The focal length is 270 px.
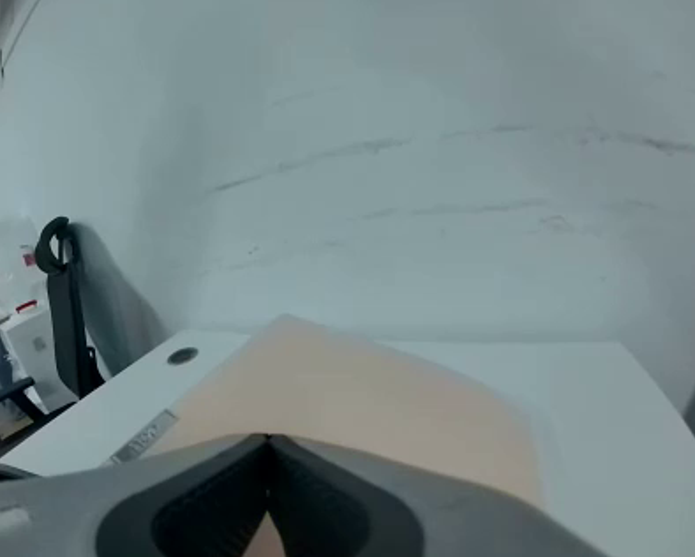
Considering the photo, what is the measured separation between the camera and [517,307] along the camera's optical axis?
42.8cm

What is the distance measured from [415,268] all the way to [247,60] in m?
0.462

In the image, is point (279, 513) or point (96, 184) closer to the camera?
point (279, 513)

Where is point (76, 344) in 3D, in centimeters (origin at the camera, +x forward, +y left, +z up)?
(48.0, 73.9, -18.0)

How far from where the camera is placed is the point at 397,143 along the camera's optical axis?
39.5 cm

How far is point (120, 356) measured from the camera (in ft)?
2.460

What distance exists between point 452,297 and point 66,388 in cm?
156.3

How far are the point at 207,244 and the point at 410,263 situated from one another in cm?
40.5

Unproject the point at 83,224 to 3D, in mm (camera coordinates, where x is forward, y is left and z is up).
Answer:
(584, 828, 199)

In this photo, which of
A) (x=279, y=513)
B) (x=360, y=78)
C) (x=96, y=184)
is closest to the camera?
(x=279, y=513)

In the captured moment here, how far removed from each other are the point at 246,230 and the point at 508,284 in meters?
0.468

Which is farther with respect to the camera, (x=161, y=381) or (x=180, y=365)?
(x=180, y=365)

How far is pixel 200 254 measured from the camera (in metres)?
0.524

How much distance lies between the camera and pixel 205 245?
514mm

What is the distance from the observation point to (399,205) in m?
0.423

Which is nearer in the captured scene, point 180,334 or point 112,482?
point 112,482

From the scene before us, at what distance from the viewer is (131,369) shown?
41.3 cm

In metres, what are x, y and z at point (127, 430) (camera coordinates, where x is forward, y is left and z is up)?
(0.266, 0.311, -0.229)

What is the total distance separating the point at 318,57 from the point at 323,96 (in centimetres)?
6.7

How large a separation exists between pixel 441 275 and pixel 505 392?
0.195 m

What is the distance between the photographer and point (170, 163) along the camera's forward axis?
1.535 ft

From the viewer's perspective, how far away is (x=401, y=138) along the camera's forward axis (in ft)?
1.285

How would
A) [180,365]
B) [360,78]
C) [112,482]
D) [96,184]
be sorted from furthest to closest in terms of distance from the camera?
[96,184] > [180,365] > [360,78] > [112,482]
